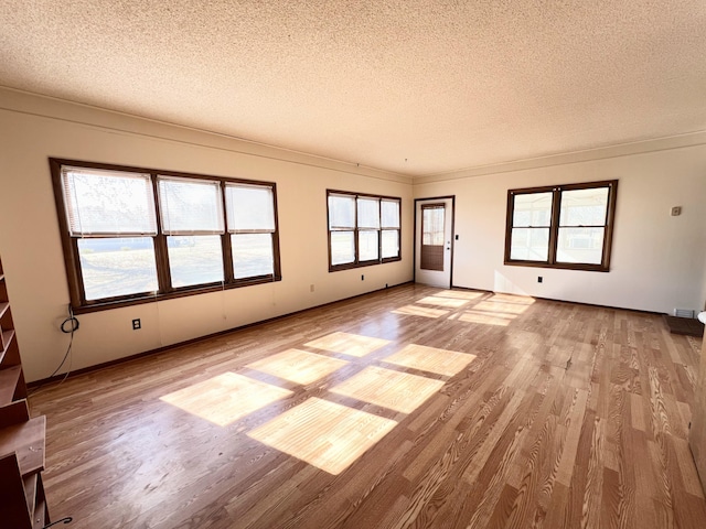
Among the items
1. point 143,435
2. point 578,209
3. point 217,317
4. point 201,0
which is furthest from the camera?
point 578,209

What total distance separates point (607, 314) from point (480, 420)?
3.85 m

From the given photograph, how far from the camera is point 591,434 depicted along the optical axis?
6.63 feet

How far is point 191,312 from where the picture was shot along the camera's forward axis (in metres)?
3.73

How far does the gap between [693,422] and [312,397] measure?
2.59 m

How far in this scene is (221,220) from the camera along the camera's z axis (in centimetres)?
394

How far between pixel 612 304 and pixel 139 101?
22.9 feet

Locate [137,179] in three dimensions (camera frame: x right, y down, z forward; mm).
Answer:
(-2381, -944, 3248)

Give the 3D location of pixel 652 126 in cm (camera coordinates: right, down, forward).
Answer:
(377, -174, 370)

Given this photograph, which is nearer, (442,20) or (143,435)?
(442,20)

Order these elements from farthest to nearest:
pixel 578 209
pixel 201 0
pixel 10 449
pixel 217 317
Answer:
pixel 578 209 → pixel 217 317 → pixel 201 0 → pixel 10 449

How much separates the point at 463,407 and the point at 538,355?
1.46 m

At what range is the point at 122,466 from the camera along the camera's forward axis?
5.98 feet

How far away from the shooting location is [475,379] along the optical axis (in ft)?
9.05

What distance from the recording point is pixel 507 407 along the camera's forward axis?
7.67 feet

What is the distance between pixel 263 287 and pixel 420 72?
341 cm

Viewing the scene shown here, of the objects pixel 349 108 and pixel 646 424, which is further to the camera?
pixel 349 108

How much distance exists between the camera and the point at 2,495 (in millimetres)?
930

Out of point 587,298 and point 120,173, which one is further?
point 587,298

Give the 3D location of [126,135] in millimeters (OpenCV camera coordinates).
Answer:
(-2405, -1375, 3121)

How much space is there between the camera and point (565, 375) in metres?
2.80

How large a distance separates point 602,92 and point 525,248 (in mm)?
3385

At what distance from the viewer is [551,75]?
2385 millimetres
